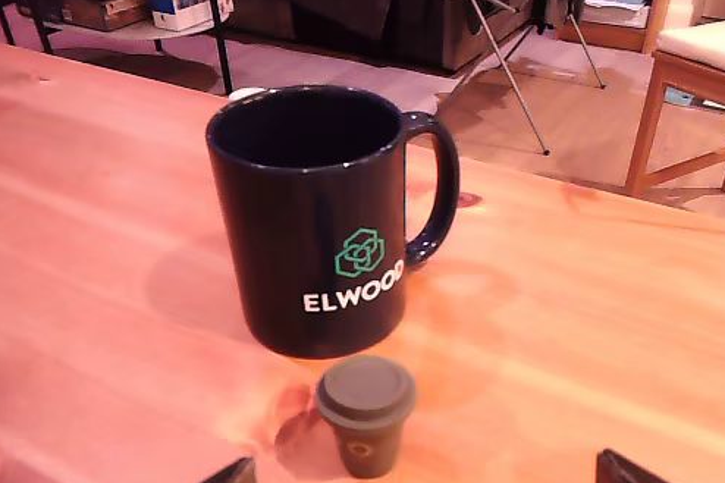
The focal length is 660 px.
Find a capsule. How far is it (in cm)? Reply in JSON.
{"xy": [366, 416], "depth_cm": 22.9}
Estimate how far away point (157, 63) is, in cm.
271.0
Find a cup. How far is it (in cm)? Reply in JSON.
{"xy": [319, 212], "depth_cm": 25.5}
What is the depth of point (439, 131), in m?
0.308
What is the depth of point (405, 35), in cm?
248.8
